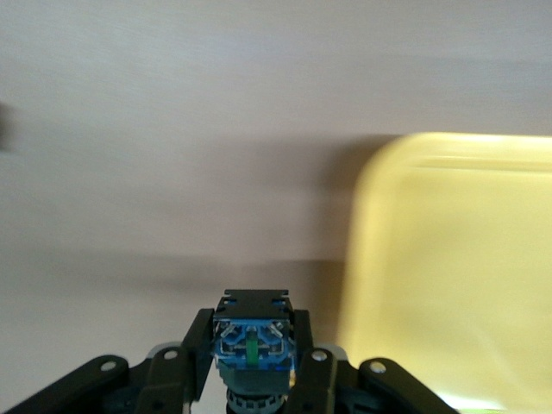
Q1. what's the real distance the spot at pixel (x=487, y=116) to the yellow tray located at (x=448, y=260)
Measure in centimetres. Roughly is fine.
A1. 10 centimetres

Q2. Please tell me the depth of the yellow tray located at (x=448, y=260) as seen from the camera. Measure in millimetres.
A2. 229 millimetres

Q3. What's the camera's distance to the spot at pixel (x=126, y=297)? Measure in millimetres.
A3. 233 millimetres

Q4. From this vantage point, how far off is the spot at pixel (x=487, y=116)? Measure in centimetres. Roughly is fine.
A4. 20 centimetres

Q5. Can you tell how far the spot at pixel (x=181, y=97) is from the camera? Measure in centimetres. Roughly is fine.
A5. 20 centimetres

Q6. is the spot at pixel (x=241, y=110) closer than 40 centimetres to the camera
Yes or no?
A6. Yes

